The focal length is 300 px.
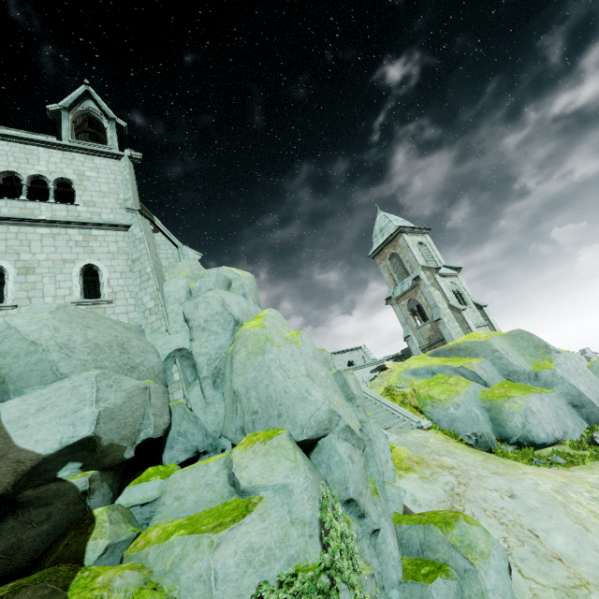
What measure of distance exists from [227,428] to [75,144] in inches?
668

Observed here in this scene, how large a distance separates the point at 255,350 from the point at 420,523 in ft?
22.9

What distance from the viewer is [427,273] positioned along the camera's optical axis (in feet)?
102

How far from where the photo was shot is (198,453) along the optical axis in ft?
33.6

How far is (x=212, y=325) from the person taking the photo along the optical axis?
39.7 feet

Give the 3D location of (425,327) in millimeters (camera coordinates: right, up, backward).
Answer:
(13010, -2853, -30953)

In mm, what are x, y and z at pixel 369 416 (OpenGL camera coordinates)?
(2783, -4651, -11953)

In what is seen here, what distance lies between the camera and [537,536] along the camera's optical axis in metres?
8.78

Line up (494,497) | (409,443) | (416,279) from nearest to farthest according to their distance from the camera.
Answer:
(494,497) → (409,443) → (416,279)

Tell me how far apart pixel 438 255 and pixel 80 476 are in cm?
3602

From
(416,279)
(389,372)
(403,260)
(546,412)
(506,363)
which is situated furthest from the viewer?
(403,260)

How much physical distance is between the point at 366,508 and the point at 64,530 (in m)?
7.11

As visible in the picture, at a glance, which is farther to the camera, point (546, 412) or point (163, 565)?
point (546, 412)

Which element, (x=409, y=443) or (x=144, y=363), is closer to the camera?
(x=144, y=363)

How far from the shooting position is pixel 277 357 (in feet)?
29.1

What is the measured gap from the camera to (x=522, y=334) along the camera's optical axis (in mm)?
20812

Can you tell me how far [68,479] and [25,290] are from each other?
8645 mm

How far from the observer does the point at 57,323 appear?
8.59 meters

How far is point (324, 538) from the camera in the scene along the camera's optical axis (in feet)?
19.4

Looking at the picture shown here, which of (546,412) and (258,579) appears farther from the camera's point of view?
(546,412)

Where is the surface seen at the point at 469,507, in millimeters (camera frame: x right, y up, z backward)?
(5539, -6790, -9766)

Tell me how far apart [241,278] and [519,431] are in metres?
16.6

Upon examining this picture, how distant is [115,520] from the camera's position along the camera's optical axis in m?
6.73
